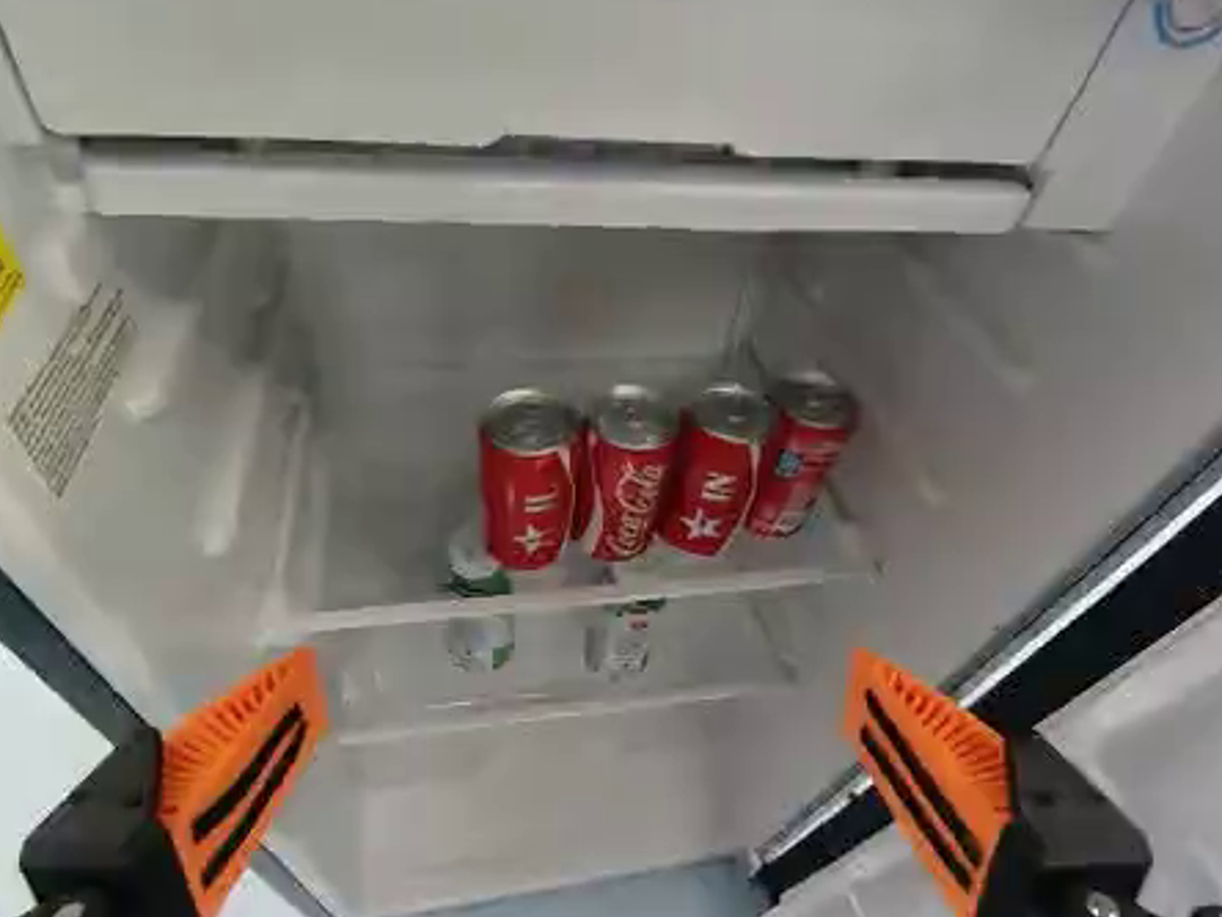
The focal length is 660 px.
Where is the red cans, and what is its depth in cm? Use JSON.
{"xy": [628, 475], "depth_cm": 36.8}
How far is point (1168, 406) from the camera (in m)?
0.257
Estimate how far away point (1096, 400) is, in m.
0.286
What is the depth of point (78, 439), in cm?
21.1
